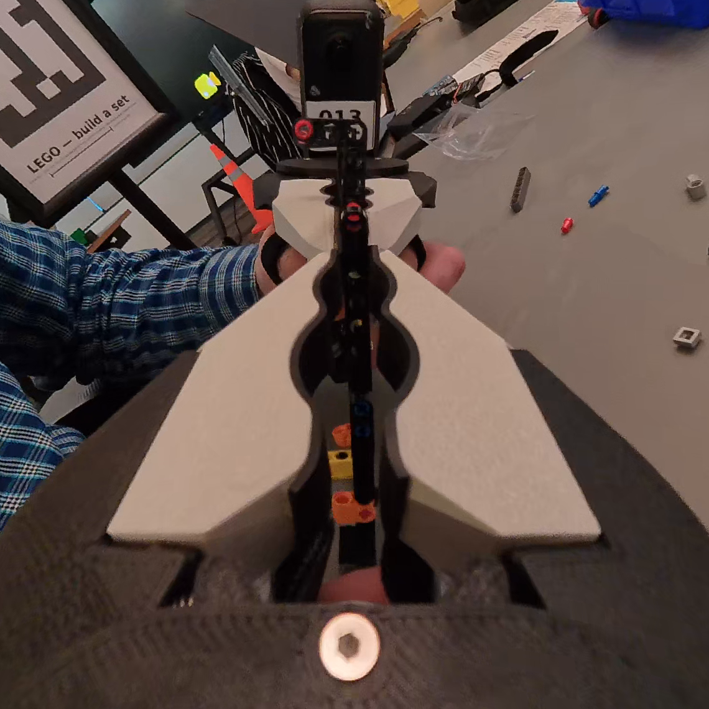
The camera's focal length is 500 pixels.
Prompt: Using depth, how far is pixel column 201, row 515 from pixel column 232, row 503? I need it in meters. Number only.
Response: 0.004

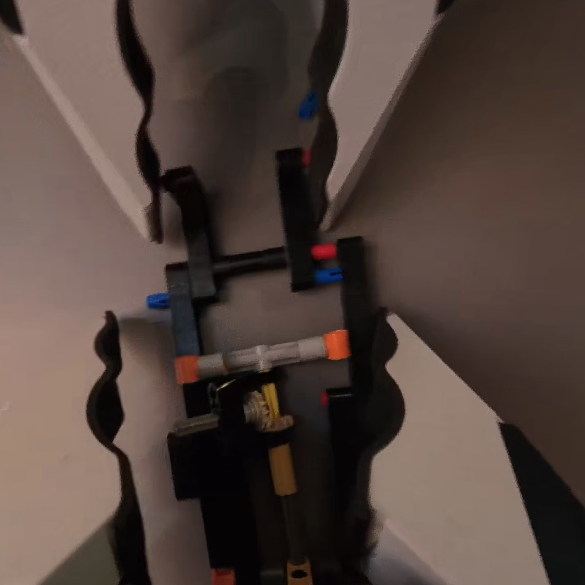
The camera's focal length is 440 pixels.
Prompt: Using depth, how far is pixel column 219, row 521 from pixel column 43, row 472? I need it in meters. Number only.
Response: 0.081

